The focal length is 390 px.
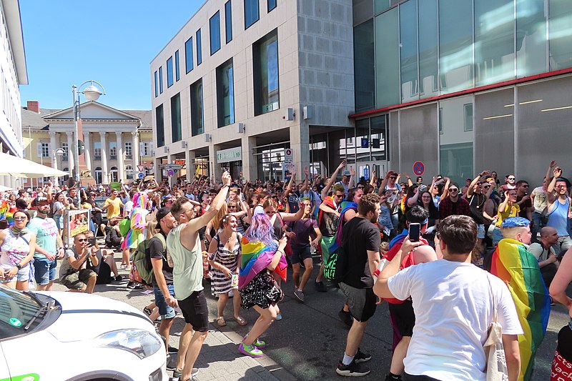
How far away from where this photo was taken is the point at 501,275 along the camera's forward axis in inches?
119

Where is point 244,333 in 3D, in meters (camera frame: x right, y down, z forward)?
(-0.57, 1.95, 5.29)

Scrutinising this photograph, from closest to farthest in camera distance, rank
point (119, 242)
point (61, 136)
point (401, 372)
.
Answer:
point (401, 372) < point (119, 242) < point (61, 136)

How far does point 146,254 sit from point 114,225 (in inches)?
266

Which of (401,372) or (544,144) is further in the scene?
(544,144)

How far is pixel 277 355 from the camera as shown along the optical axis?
456 cm

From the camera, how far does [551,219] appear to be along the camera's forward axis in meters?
6.88

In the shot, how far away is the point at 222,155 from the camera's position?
26.3m

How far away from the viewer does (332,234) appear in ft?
22.0

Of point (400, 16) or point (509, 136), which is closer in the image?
point (509, 136)

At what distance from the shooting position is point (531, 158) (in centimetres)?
1301

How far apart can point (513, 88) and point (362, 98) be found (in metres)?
7.47

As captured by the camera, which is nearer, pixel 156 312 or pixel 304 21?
pixel 156 312

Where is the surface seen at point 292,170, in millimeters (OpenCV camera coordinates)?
(241, -793, 15398)

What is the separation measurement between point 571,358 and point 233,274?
406 centimetres

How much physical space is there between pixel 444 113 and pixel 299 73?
6.78 m

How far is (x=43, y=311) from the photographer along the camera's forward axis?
305cm

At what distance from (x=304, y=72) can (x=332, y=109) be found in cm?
219

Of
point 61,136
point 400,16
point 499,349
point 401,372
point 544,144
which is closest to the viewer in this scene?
point 499,349

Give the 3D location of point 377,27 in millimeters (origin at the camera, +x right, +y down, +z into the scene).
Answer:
(4342, -7705, 18375)

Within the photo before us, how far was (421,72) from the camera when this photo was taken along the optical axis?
16391mm

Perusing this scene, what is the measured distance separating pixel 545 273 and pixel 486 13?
12.8 m

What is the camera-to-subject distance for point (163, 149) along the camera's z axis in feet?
130
